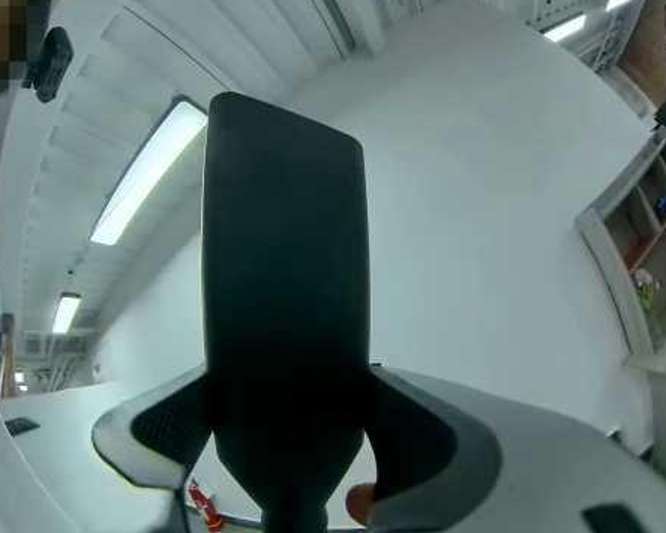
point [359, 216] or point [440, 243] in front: point [359, 216]
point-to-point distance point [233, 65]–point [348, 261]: 155 cm
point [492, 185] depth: 90 cm
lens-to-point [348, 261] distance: 10 cm
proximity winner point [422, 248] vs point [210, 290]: point [210, 290]
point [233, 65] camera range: 95 cm
